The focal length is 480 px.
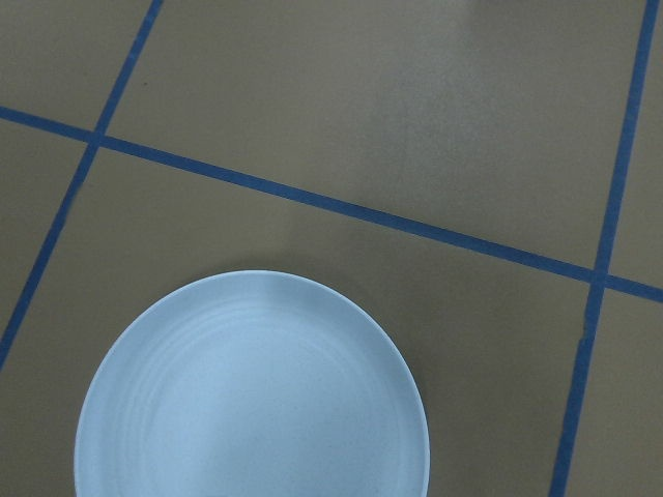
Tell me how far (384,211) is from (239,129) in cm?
13.4

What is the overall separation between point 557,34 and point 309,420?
0.360 meters

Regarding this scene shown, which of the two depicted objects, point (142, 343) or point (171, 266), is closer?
point (142, 343)

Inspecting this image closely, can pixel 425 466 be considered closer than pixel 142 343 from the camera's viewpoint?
Yes

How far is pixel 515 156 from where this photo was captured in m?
0.369

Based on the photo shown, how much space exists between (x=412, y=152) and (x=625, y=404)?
0.767ft

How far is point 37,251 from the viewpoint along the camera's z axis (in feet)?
1.221

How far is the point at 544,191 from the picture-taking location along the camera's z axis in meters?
0.363

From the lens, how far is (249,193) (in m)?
0.374

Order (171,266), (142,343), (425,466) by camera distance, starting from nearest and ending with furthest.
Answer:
(425,466)
(142,343)
(171,266)

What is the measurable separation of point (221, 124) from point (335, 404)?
0.234m

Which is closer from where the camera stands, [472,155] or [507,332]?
[507,332]

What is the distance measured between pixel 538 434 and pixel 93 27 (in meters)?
0.480

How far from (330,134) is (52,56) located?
25.2cm

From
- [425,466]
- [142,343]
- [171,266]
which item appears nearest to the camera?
[425,466]

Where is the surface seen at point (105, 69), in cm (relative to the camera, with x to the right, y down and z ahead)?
(-19.2, -15.0, 40.4)

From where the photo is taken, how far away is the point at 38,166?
388 mm

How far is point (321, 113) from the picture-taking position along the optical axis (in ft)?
1.263

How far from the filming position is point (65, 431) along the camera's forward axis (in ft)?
1.121

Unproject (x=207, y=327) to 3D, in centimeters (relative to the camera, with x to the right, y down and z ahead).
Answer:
(-8.9, 5.8, 34.1)

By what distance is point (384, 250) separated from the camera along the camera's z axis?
35.9 cm

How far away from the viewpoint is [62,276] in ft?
1.202

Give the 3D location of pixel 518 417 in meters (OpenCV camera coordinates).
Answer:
(0.128, 0.118, 0.331)
